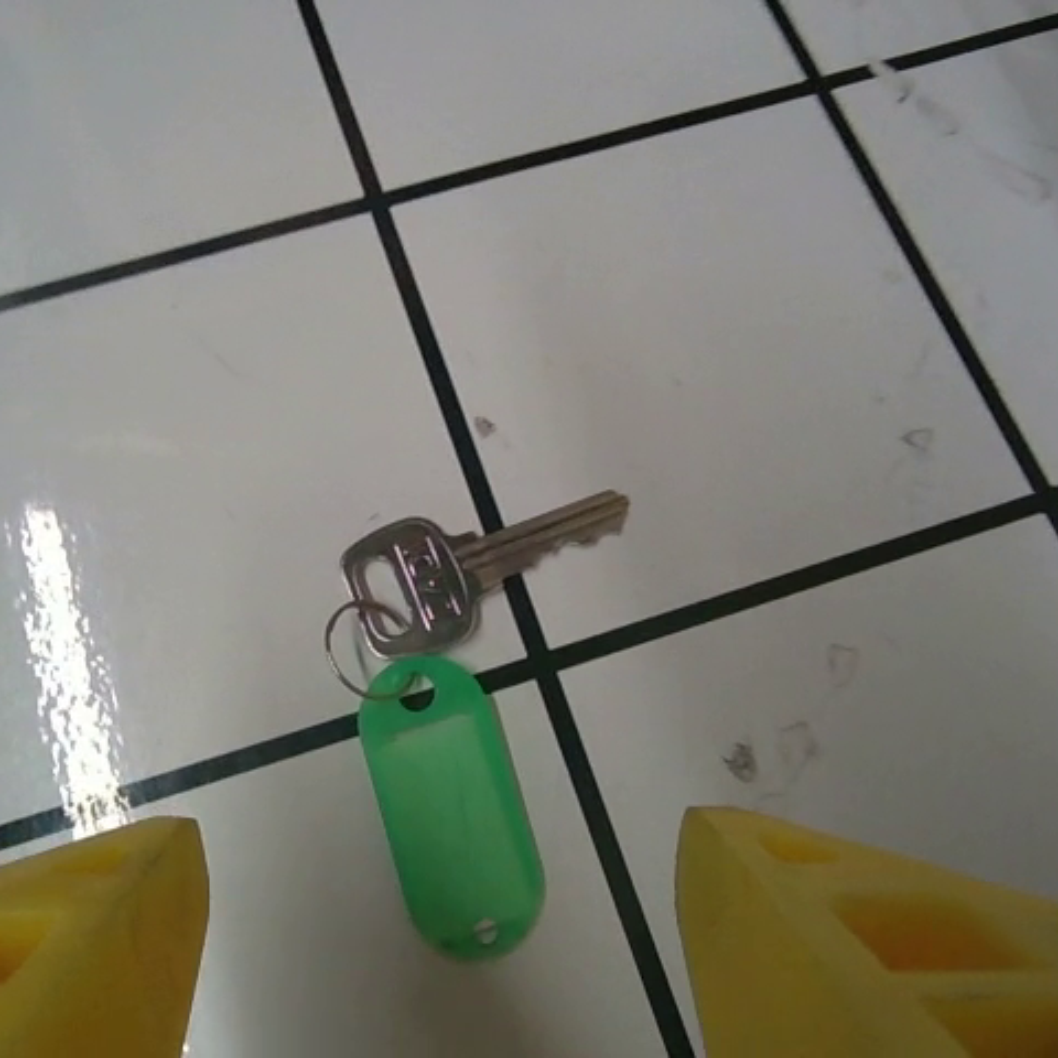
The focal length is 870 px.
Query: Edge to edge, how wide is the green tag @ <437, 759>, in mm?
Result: 23 millimetres
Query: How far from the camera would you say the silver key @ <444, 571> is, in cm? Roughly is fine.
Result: 16 centimetres
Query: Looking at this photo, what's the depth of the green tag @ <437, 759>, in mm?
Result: 144 millimetres
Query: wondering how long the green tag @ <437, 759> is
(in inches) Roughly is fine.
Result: 2 inches
